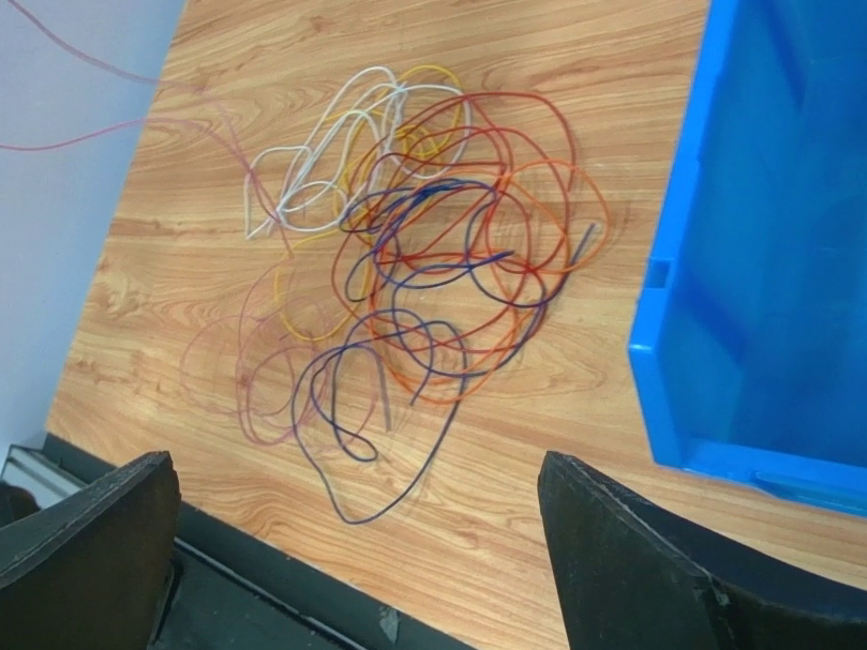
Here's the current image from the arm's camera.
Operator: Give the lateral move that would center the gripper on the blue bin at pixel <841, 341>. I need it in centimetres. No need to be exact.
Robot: Right by 22cm
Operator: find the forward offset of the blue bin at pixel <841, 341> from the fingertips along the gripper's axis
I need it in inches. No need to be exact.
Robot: Around 5in
